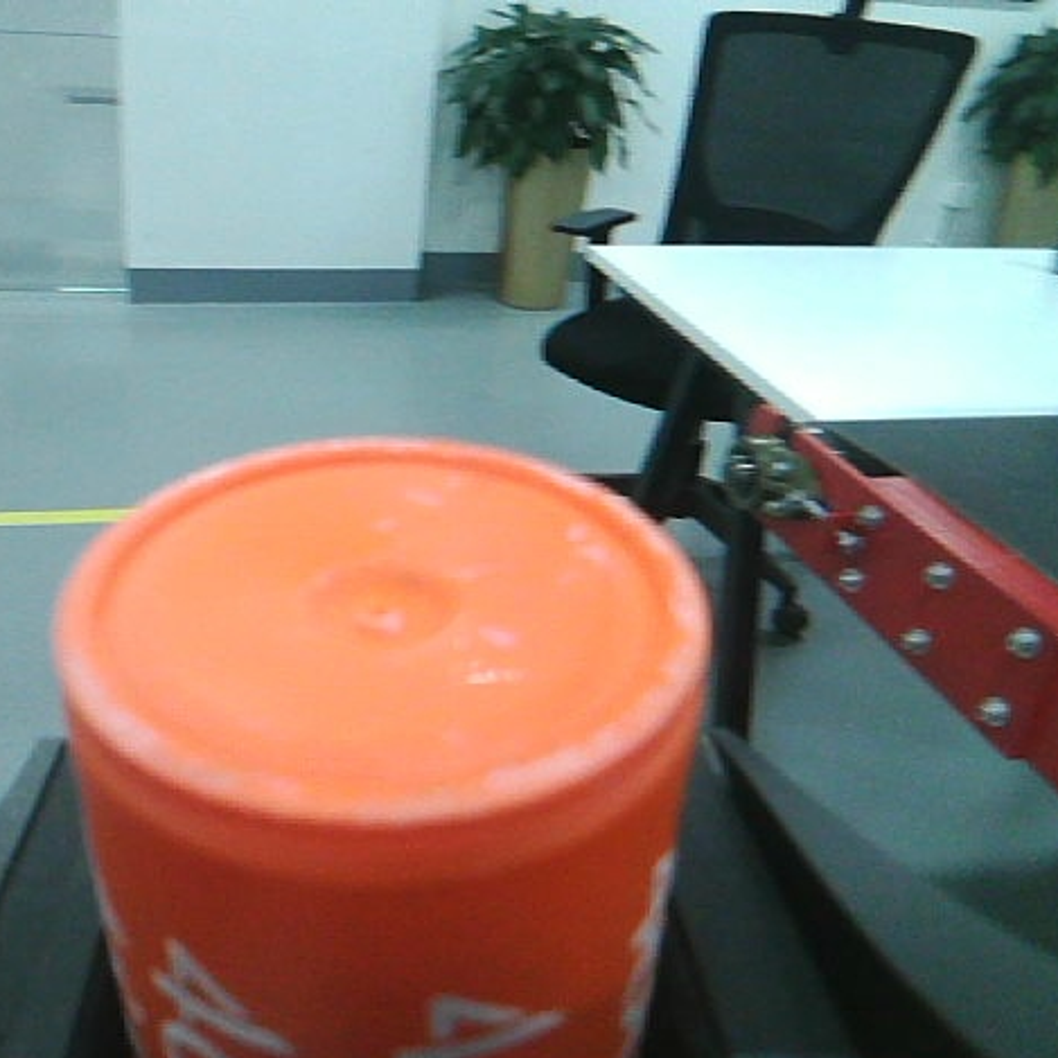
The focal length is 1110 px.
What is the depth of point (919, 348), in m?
1.215
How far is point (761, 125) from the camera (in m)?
2.217
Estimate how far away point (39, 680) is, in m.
1.897
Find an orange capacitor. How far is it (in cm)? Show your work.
Position in the image: (382, 677)
Opposite edges: (75, 760), (689, 760)
Span in the image = 689 − 75 = 614 px
Physical span ≈ 4.3 cm
Depth = focal length × physical span ÷ span in the image = 1110 × 4.3 ÷ 614 = 7.8 cm
